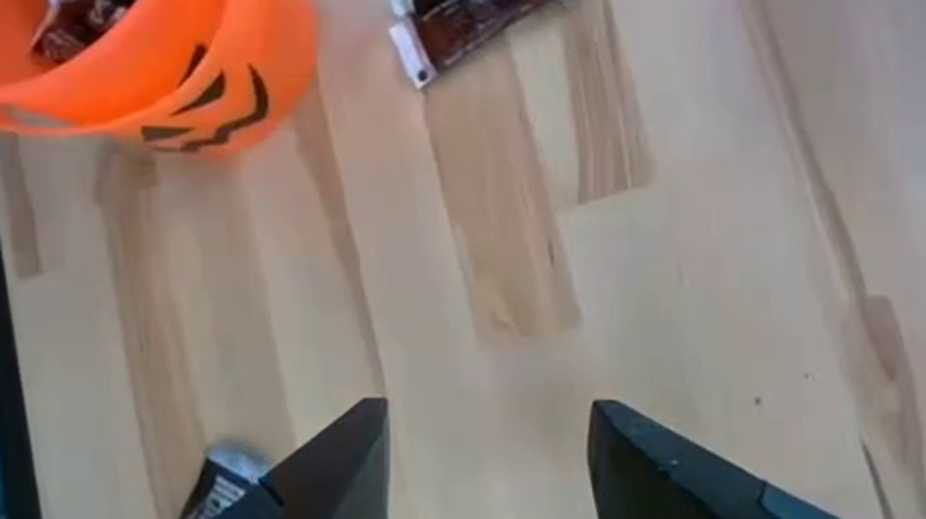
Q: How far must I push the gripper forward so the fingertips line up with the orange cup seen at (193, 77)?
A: Roughly 0.140 m.
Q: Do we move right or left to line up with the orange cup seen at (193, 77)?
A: The orange cup seen at (193, 77)? left.
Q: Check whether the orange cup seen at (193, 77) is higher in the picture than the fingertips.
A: Yes.
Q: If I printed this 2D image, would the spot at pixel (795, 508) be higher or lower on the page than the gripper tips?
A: The spot at pixel (795, 508) is lower in the 2D image.
